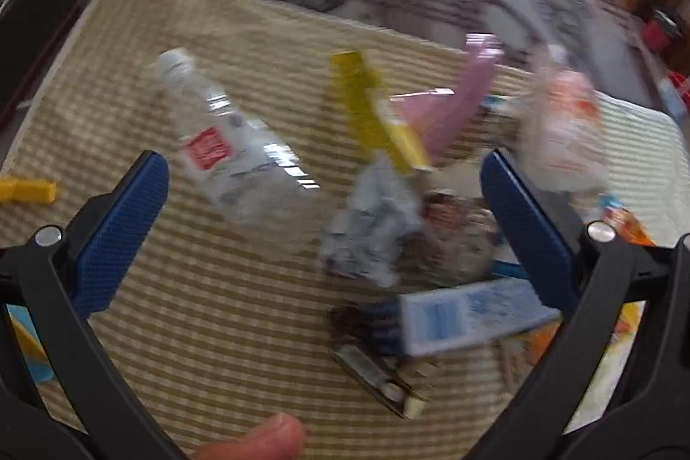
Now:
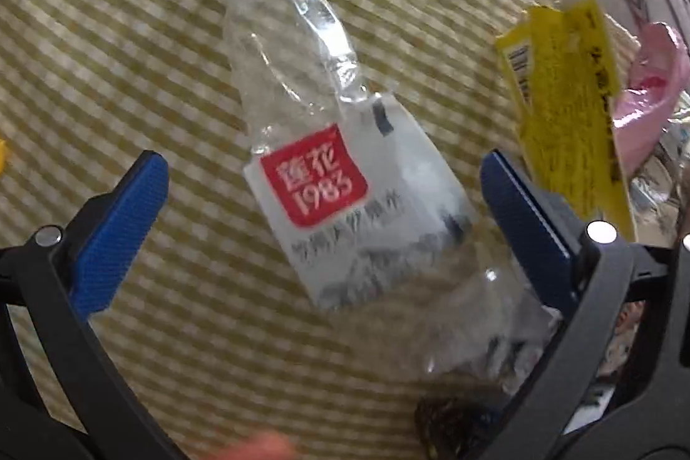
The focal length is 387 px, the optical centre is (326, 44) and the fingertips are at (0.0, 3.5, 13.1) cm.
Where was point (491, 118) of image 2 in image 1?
[331, 128]
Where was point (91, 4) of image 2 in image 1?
[96, 106]
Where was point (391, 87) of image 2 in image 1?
[263, 120]
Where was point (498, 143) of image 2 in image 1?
[344, 142]
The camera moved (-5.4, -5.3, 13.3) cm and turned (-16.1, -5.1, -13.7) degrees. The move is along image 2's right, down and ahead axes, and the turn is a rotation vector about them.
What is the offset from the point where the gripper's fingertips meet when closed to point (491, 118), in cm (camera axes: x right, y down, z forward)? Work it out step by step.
In image 1: (331, 128)
Lens distortion: too large to triangulate
Depth by eye ≈ 17.5 cm
Right of the camera ≈ 8.1 cm
Down from the camera ≈ 3.6 cm
Offset = (right, down, depth) - fingertips = (8.1, 3.6, 17.5) - (0.0, 3.5, 13.1) = (8.1, 0.1, 4.4) cm
Between the fingers? no
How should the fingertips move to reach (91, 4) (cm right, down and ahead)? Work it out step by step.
In image 1: (96, 106)
Lens distortion: too large to triangulate
Depth by eye ≈ 14.7 cm
Right of the camera ≈ -10.4 cm
Down from the camera ≈ -1.8 cm
Offset = (right, down, depth) - fingertips = (-10.4, -1.8, 14.7) - (0.0, 3.5, 13.1) = (-10.4, -5.3, 1.6) cm
Between the fingers? no
